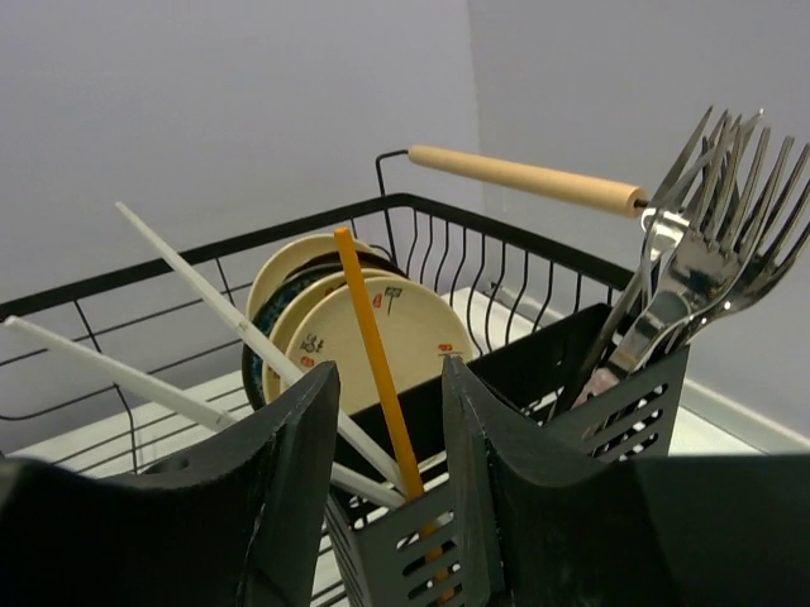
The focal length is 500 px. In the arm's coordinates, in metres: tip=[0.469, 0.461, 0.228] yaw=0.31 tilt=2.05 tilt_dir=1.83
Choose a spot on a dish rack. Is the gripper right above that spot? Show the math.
Dish rack: at (375, 550)
Going straight down, the gripper lands at: (403, 467)
Error right in the picture ≈ -0.011 m
Error up in the picture ≈ -0.020 m
Picture right, in the arm's axes = (cos(yaw), sin(yaw)) = (cos(0.31), sin(0.31)) = (0.952, 0.305)
Picture up, in the arm's axes = (-sin(yaw), cos(yaw)) = (-0.305, 0.952)
Move = error right × picture right + error up × picture up = -0.011 × (0.952, 0.305) + (-0.020) × (-0.305, 0.952) = (-0.004, -0.022) m
Goal = tip + move = (0.469, 0.461) + (-0.004, -0.022) = (0.465, 0.439) m
Distance to move = √((-0.004)² + (-0.022)²) = 0.022 m
Lined up (within 0.02 m)? 0.022 ≥ 0.02, so no
